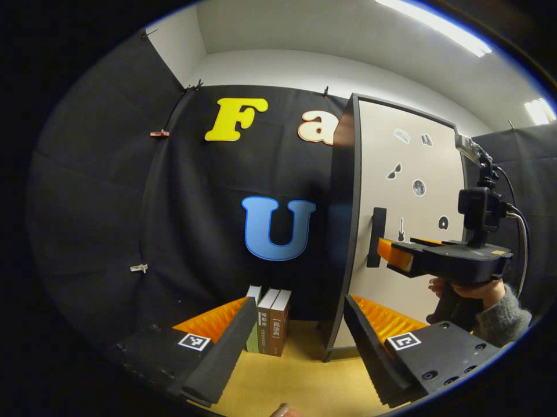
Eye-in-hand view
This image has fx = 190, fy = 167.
Quick one: depth of the spot at (x=365, y=175), in meters?
Answer: 0.383 m.
Locate the cabinet door with one point.
Answer: (x=398, y=292)
